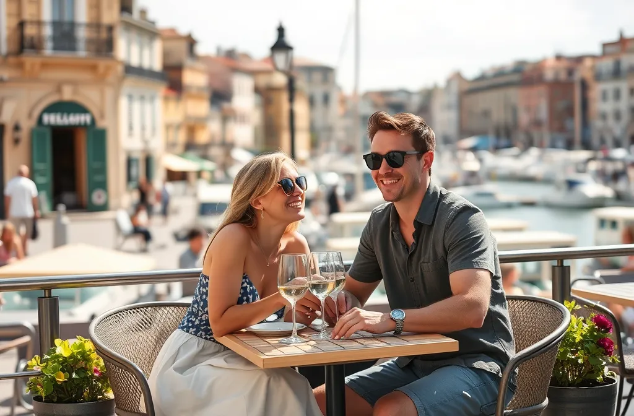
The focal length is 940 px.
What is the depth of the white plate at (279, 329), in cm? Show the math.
Edge pixels: (245, 328), (303, 328)
Actual span ≈ 21.0 cm
Apparent span = 303 − 245 = 58 px
Depth = focal length × actual span / apparent span = 940 × 21.0 / 58 = 340.3 cm
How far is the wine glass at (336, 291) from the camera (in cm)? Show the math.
Edge pixels: (336, 251), (338, 320)
Actual span ≈ 24.1 cm
Apparent span = √((338 − 336)² + (320 − 251)²) = 69 px
Depth = focal length × actual span / apparent span = 940 × 24.1 / 69 = 328.3 cm
